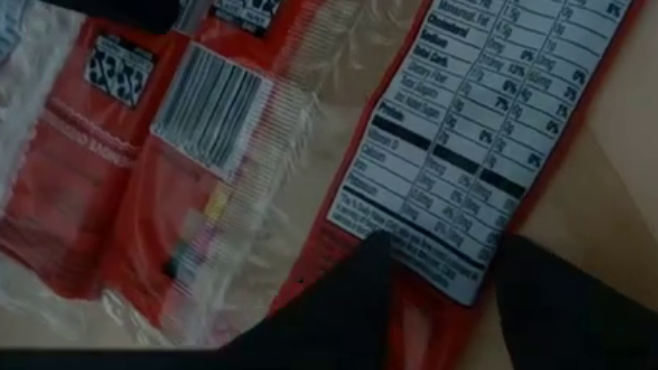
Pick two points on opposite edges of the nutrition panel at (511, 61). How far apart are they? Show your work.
Real size ≈ 4.0 cm
Edges: (424, 16), (580, 97)
Size in pixels = sqrt((580 - 424)^2 + (97 - 16)^2) = 176 px
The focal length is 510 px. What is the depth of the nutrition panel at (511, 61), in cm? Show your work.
Distance = focal length * real size / size in pixels = 510 * 4.0 / 176 = 11.6 cm
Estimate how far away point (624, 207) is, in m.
0.098
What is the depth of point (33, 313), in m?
0.162
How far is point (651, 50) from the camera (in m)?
0.101
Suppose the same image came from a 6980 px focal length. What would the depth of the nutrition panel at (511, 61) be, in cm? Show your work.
Distance = focal length * real size / size in pixels = 6980 * 4.0 / 176 = 158.6 cm
